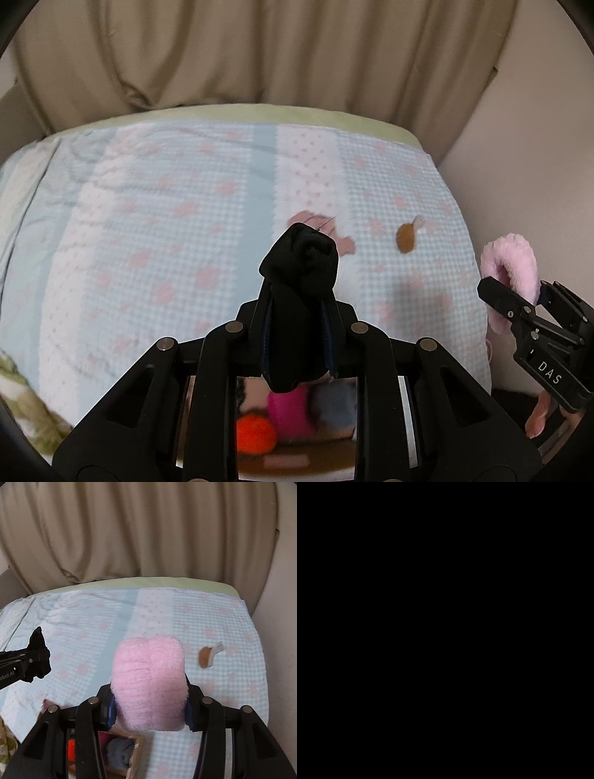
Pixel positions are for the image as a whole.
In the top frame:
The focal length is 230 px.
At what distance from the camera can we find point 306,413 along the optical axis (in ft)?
0.937

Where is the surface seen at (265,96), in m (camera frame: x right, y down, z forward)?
(-0.101, -0.437, 0.649)

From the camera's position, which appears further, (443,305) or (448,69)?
(448,69)

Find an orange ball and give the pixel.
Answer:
(256, 433)

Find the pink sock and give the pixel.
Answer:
[511, 267]

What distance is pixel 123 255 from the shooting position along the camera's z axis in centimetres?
38.7

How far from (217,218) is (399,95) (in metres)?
0.697

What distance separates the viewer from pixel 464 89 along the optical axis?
537mm

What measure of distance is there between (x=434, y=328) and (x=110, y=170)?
0.920m

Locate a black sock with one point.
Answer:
[300,267]

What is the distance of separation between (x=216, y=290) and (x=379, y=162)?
20.00 inches

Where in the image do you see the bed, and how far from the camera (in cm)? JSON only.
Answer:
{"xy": [166, 222], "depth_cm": 43.8}

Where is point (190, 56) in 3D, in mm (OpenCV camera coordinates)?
(-305, -505, 467)

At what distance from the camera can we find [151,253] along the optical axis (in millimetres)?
400

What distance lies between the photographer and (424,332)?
0.375 metres

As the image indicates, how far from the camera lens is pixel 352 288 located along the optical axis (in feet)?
1.354

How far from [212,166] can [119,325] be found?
420mm

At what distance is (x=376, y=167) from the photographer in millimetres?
566

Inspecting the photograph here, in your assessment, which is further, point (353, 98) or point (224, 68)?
point (353, 98)

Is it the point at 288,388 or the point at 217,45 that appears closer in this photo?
the point at 288,388

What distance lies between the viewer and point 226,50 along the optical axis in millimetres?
477
